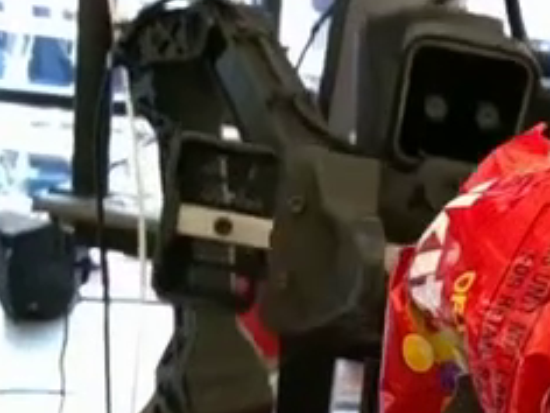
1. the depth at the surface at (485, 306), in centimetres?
Maybe 9.1 cm.
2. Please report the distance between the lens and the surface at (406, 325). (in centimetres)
Estimated at 11.1 cm.
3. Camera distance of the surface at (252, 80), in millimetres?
Around 469 mm.
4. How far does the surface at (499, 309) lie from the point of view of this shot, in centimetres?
Close to 8.8 cm.
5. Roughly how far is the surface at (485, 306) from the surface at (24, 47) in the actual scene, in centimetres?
Roughly 319.1 cm.
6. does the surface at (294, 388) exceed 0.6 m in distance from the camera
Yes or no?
yes
